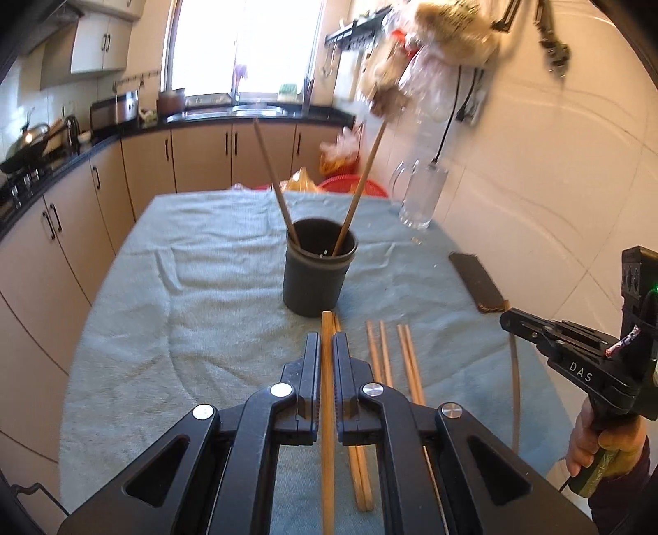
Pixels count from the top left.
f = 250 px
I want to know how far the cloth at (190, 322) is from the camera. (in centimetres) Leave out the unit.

27.6

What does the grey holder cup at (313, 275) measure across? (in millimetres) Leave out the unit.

70

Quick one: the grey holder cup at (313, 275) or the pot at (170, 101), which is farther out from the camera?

pot

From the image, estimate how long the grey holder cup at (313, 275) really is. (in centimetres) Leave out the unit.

12.3

